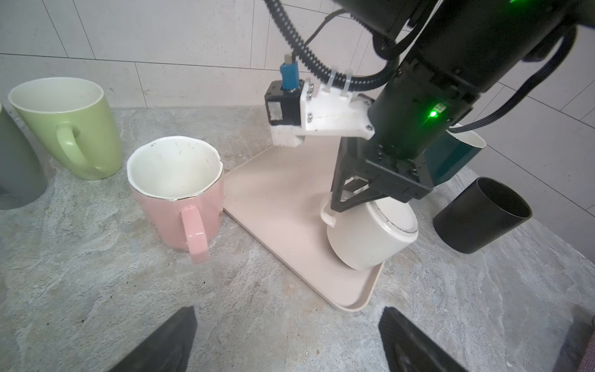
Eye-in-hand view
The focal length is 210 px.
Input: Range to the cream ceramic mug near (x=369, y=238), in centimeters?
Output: ~23.0 cm
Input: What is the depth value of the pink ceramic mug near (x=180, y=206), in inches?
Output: ~7.2 in
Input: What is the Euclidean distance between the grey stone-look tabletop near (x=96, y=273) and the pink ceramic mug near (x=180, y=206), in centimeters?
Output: ~14.0 cm
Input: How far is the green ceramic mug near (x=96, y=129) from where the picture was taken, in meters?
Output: ~0.255 m
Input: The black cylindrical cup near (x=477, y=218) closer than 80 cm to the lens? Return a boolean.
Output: true
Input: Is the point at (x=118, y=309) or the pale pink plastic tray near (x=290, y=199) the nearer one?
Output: the point at (x=118, y=309)
